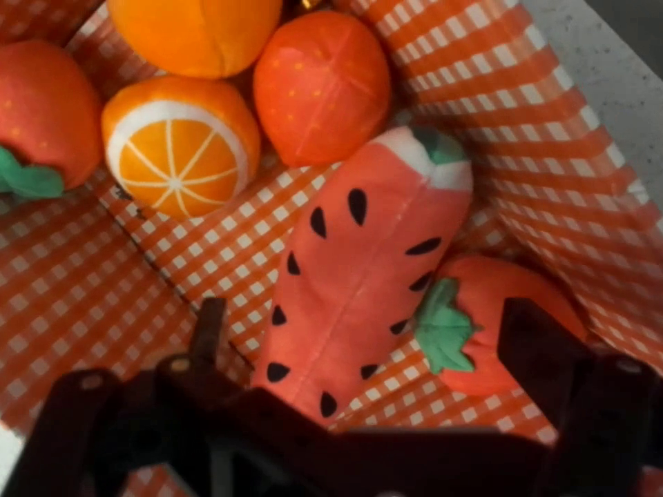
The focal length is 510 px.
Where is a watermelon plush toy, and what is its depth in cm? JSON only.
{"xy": [379, 223], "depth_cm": 15.7}
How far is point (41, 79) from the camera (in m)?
0.168
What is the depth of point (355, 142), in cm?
16.9
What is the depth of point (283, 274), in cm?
19.6
